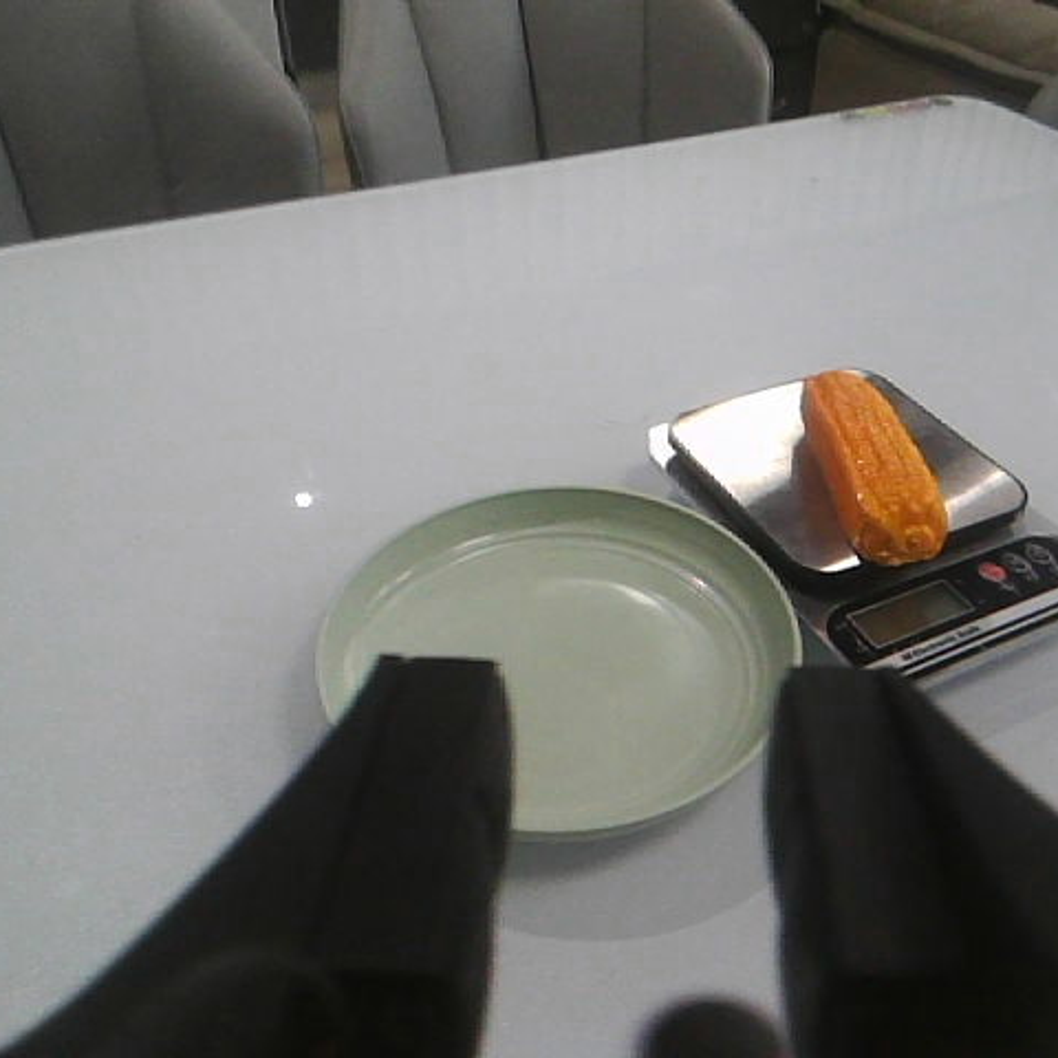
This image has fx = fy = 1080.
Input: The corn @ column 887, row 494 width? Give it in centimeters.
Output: approx. 4.3 cm
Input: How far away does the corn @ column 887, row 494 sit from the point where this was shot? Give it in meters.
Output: approx. 0.458 m
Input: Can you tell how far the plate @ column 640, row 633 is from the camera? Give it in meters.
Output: approx. 0.483 m
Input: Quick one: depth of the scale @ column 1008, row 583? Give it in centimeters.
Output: approx. 48.8 cm
